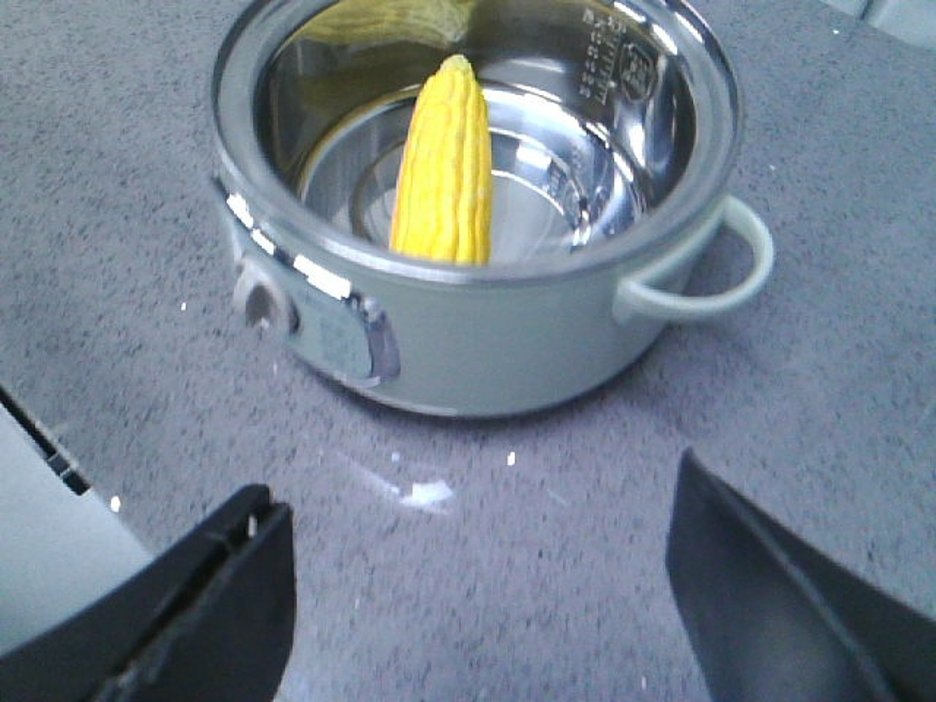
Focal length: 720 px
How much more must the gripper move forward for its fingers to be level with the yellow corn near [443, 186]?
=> Approx. 25.1 centimetres.
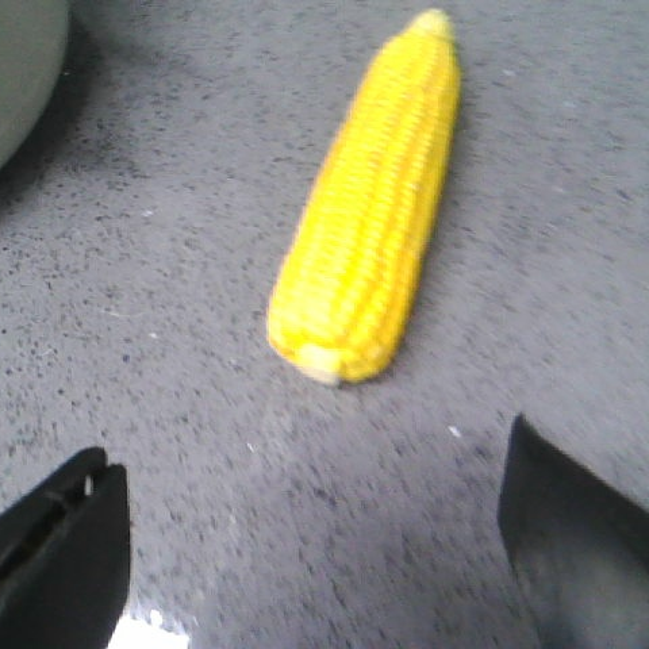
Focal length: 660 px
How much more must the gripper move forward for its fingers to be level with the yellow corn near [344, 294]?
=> Approx. 12.5 centimetres.
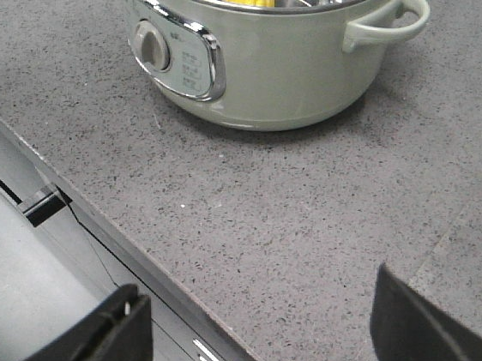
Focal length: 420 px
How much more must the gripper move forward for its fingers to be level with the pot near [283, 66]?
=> Approx. 24.0 centimetres.
